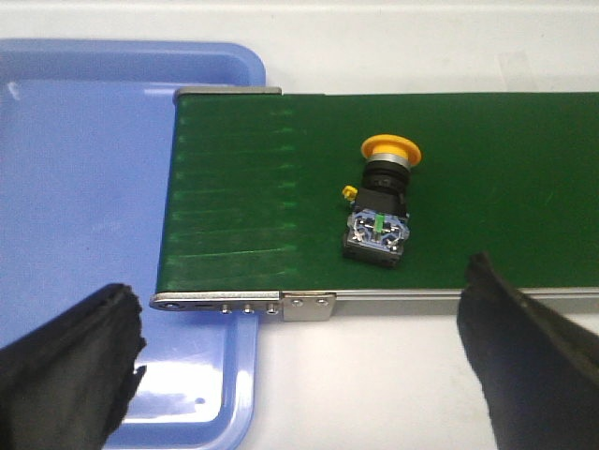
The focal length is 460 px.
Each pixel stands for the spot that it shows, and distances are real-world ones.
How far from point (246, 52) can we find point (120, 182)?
15.5 cm

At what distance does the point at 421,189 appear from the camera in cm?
31.1

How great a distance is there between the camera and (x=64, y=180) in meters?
0.378

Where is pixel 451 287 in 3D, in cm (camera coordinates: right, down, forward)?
(9.3, 5.1, 28.3)

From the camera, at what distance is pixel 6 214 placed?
36.5 centimetres

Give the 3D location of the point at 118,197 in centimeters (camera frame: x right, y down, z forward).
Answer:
(-14.7, -0.6, 37.2)

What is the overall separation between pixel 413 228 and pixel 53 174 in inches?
11.43

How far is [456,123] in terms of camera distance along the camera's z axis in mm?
333

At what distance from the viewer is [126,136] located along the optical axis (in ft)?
1.300

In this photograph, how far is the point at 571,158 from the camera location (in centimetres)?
32.1

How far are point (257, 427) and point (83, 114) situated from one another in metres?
0.294

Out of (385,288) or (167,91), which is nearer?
(385,288)

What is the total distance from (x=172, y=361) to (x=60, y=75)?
0.273m

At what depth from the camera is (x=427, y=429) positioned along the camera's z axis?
30.5 centimetres

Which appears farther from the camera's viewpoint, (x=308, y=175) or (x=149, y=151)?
(x=149, y=151)

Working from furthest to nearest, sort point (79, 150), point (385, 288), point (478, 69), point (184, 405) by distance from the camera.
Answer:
point (478, 69), point (79, 150), point (184, 405), point (385, 288)

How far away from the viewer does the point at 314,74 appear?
1.424ft

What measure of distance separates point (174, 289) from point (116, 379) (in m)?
0.187

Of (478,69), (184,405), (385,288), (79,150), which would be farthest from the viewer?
(478,69)

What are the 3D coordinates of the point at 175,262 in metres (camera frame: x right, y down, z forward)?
(-0.078, 0.036, 0.287)

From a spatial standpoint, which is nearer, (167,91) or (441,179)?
(441,179)

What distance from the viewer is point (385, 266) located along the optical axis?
287 mm

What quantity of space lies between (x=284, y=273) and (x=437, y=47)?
0.959ft
